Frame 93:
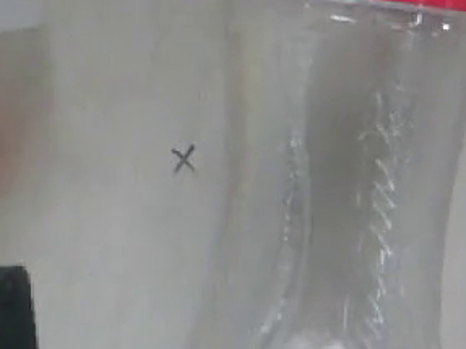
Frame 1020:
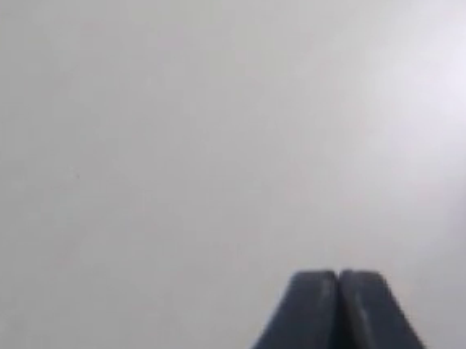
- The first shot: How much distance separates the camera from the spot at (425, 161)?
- 21.3 centimeters
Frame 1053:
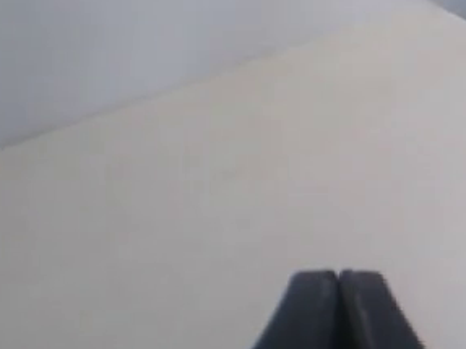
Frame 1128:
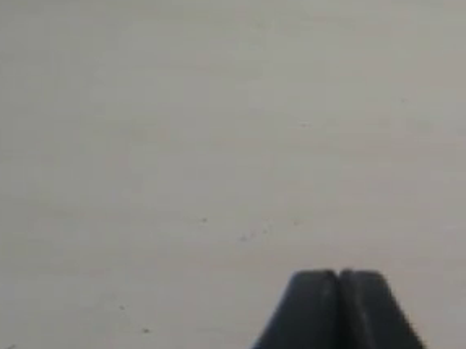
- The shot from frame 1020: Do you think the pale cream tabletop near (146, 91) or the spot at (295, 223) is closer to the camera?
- the spot at (295, 223)
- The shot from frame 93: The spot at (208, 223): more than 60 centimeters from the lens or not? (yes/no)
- no
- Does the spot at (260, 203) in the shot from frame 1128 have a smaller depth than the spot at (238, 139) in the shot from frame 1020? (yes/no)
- yes
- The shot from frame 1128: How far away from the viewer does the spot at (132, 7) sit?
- 56.0 centimeters
